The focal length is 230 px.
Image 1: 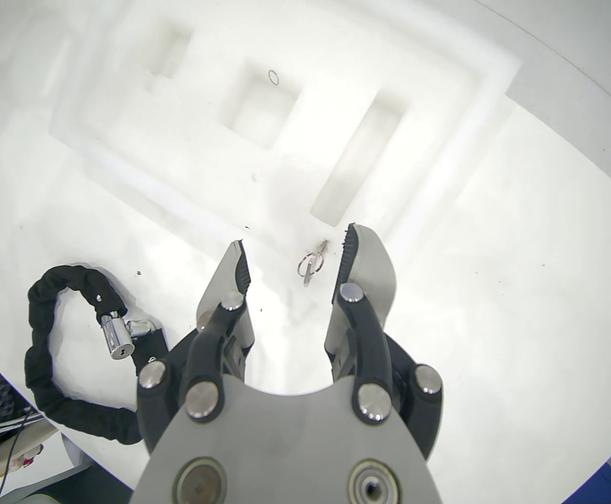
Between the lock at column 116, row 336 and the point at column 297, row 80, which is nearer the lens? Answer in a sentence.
Of the two, the point at column 297, row 80 and the lock at column 116, row 336, the one nearest the camera is the point at column 297, row 80.
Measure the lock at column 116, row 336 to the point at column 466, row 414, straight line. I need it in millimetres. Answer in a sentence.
The real-world distance between the lock at column 116, row 336 and the point at column 466, row 414 is approximately 332 millimetres.
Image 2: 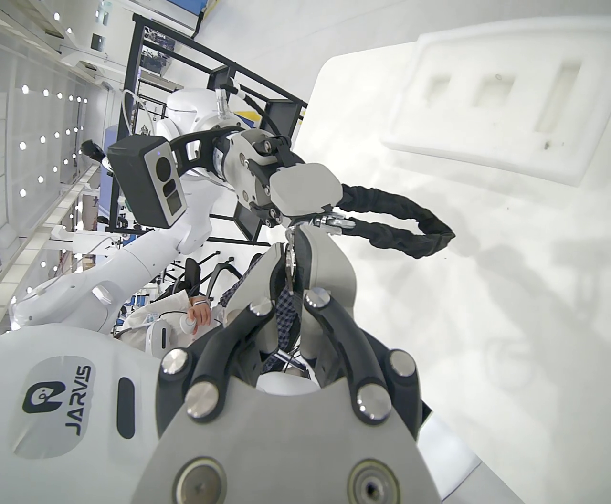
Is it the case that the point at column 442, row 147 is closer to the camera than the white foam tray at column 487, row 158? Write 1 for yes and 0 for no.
0
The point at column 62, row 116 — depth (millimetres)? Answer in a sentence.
The z-distance from the camera to the point at column 62, row 116 is 4429 millimetres.
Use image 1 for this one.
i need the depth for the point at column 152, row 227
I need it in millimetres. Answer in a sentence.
Judging by eye, the point at column 152, row 227 is 222 millimetres from the camera.
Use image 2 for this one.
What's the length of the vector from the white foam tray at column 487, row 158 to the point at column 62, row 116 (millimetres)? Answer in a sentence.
Measured point to point, the white foam tray at column 487, row 158 and the point at column 62, row 116 are 7177 millimetres apart.
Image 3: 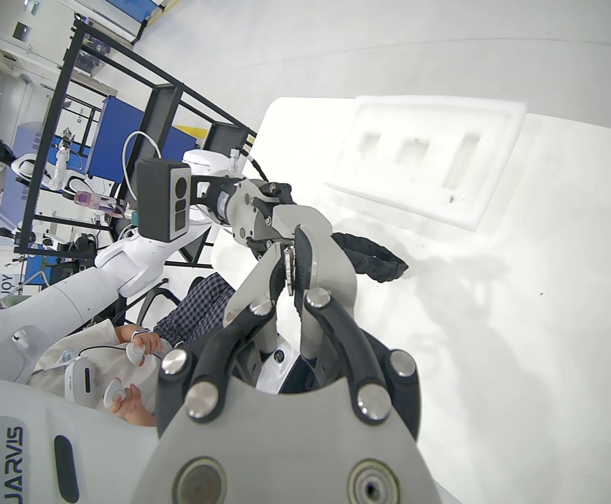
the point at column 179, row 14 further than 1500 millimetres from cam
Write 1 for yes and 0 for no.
1
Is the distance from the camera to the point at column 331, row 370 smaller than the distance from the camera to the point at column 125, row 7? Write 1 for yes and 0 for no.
1
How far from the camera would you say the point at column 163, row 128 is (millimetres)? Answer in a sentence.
The camera sees the point at column 163, row 128 at a depth of 904 millimetres.
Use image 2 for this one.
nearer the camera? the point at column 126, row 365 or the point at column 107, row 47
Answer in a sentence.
Of the two, the point at column 126, row 365 and the point at column 107, row 47, the one nearest the camera is the point at column 126, row 365.
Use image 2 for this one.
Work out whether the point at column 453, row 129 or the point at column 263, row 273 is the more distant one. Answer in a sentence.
Of the point at column 453, row 129 and the point at column 263, row 273, the one with the larger depth is the point at column 453, row 129.
